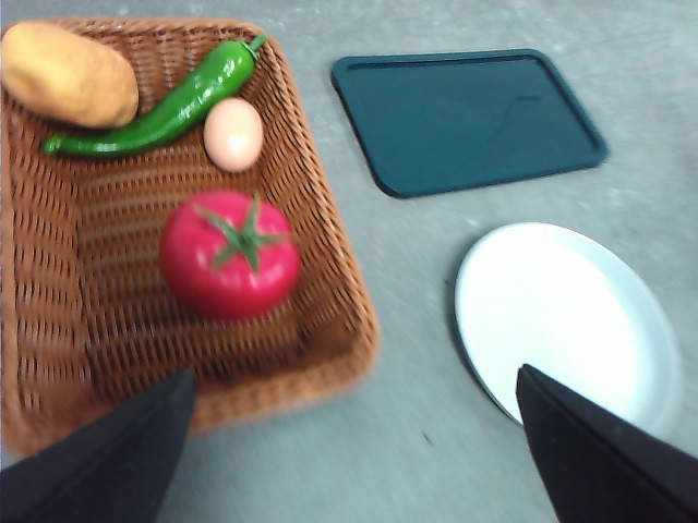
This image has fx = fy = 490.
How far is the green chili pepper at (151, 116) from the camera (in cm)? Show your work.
Physical size ≈ 14.5 cm
Endpoints: (81, 155), (258, 58)
Size in pixels = √((258 − 81)² + (155 − 58)²) = 202 px
Distance = focal length × physical size ÷ size in pixels = 490 × 14.5 ÷ 202 = 35.2 cm
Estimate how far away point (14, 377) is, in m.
0.24
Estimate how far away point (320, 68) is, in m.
0.48
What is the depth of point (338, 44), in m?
0.50
